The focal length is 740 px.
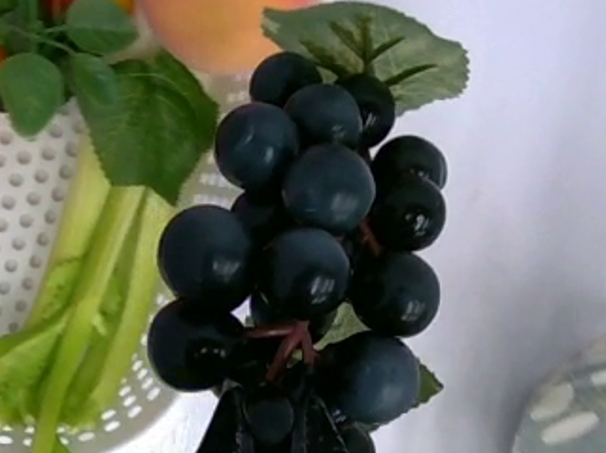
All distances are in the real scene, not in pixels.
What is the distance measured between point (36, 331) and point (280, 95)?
0.218 m

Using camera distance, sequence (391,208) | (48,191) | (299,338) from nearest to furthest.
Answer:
(299,338), (391,208), (48,191)

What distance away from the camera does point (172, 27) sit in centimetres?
31.6

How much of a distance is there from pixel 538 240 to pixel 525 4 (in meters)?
0.146

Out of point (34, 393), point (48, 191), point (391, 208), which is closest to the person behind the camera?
point (391, 208)

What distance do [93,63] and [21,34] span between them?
1.19 inches

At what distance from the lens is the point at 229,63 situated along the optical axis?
32.5 centimetres

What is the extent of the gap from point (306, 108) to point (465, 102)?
327 millimetres

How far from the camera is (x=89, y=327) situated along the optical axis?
0.339 metres

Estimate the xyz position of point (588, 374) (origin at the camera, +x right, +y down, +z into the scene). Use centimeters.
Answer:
(18.7, 9.7, 47.6)

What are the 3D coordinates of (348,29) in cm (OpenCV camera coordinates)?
(1.0, -4.4, 17.2)

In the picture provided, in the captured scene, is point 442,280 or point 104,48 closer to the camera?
point 104,48

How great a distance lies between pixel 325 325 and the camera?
13.8cm

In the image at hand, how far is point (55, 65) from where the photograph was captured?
323mm

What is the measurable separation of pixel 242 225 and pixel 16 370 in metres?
0.219

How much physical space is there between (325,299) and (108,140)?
0.232 m

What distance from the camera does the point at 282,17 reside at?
17.3 centimetres

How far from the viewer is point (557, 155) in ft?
1.584

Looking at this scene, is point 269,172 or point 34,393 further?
point 34,393

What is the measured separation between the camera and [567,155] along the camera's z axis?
0.486 meters

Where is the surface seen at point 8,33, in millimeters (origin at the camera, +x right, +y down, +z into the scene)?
(-121, -79, 310)

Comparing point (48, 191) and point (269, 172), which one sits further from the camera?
point (48, 191)

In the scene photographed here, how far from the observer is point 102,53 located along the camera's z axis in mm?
329
